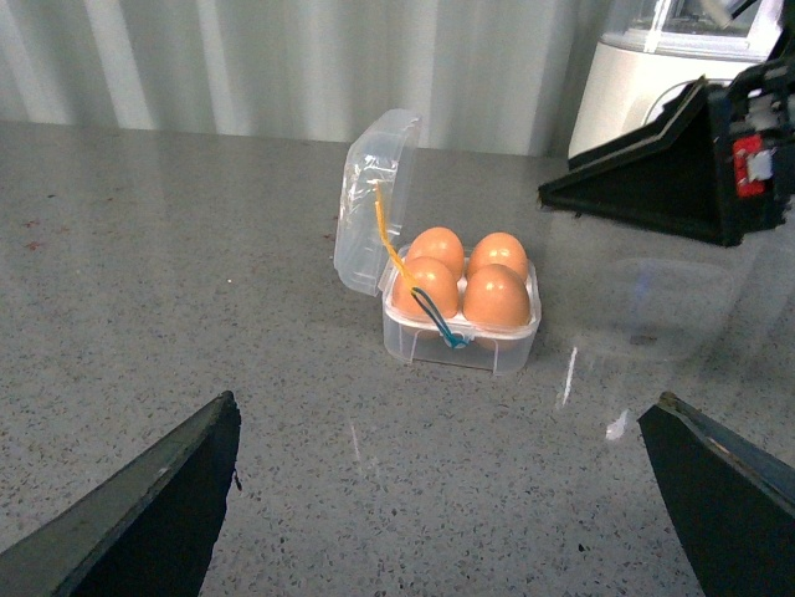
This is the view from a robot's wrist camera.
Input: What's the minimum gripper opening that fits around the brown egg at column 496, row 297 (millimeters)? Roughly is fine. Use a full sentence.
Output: From the image, the width of the brown egg at column 496, row 297 is estimated at 39 mm.
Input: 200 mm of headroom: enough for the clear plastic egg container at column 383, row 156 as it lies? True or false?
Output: true
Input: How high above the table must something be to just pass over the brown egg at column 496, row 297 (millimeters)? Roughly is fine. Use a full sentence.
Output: Measured up from the table, the highest point of the brown egg at column 496, row 297 is at 57 mm.
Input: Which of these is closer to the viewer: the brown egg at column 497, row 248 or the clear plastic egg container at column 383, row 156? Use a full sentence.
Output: Of the brown egg at column 497, row 248 and the clear plastic egg container at column 383, row 156, the camera is closer to the clear plastic egg container.
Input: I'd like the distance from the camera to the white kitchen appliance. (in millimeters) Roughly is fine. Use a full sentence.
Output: From the viewpoint of this photo, the white kitchen appliance is 464 mm away.
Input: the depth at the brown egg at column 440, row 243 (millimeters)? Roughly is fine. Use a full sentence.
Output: The brown egg at column 440, row 243 appears at a camera distance of 332 mm.
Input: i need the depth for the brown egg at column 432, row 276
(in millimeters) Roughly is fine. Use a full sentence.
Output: From where the picture was taken, the brown egg at column 432, row 276 is about 295 mm away.
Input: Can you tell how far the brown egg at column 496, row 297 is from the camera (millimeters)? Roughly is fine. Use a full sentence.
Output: From where the picture was taken, the brown egg at column 496, row 297 is about 291 mm away.
